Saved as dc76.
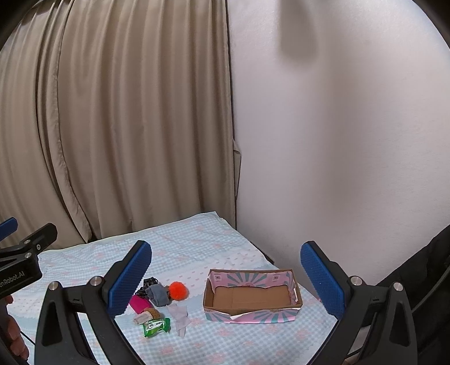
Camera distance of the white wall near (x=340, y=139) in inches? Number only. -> 20.8
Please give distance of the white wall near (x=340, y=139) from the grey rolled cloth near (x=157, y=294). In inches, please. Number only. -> 34.0
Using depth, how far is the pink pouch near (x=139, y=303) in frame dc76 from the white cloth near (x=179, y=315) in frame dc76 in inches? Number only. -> 6.2
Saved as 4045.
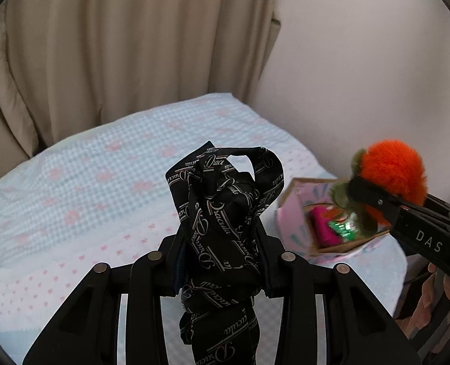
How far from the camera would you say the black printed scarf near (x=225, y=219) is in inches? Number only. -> 3.9
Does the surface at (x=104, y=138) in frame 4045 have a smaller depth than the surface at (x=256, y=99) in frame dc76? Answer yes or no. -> yes
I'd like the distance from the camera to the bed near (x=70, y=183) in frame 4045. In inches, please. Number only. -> 15.5
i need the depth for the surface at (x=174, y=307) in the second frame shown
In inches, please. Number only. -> 11.3
